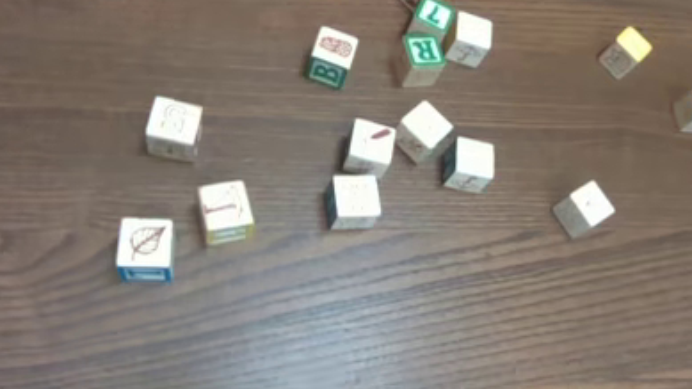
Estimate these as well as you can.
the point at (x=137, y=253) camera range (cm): 35.1
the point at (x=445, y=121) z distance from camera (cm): 43.8
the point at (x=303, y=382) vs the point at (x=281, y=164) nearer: point at (x=303, y=382)
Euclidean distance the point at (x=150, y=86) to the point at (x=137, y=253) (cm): 14.0
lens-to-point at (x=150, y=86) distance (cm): 43.3
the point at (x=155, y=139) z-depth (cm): 38.8
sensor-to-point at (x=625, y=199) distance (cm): 48.4
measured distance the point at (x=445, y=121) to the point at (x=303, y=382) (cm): 21.6
